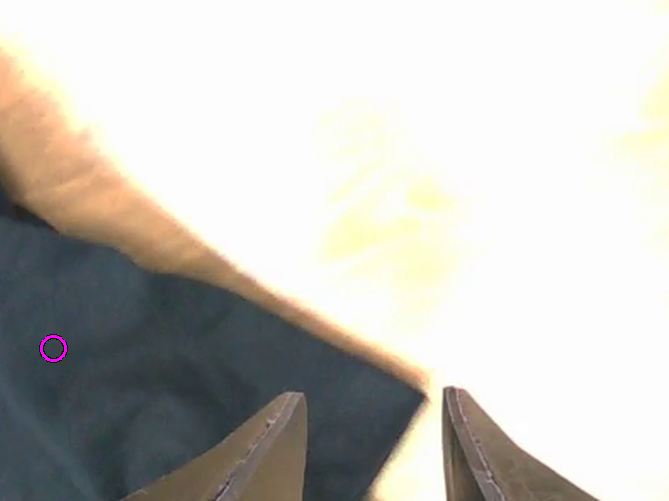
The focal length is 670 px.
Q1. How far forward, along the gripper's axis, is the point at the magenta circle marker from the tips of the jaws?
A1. 5.4 cm

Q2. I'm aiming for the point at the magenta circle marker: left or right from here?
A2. left

